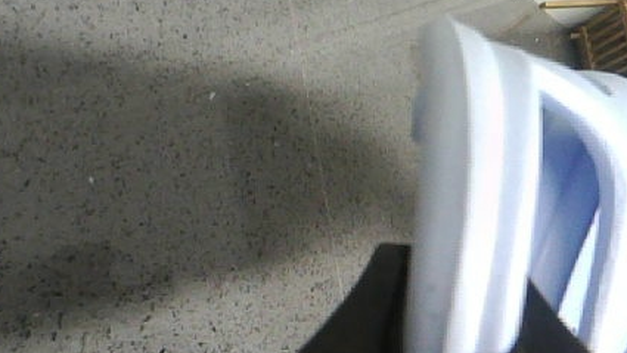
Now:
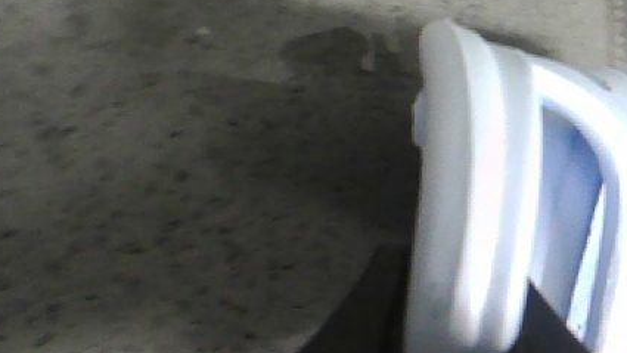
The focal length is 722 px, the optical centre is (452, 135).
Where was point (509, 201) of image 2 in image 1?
moved
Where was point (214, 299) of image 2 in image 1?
out of view
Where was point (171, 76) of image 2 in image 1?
out of view
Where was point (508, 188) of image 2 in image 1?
moved
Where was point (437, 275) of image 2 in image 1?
moved
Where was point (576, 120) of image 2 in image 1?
moved
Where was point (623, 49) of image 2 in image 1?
hidden
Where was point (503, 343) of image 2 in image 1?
moved
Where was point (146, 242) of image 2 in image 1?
out of view
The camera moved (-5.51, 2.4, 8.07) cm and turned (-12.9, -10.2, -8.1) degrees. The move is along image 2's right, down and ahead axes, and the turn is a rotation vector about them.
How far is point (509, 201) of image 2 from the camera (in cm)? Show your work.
Match in image 1: it moved, so can't triangulate
Depth by eye ≈ 9.6 cm
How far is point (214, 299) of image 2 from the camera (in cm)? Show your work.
Match in image 1: out of view, so can't triangulate
Depth by eye ≈ 18.0 cm
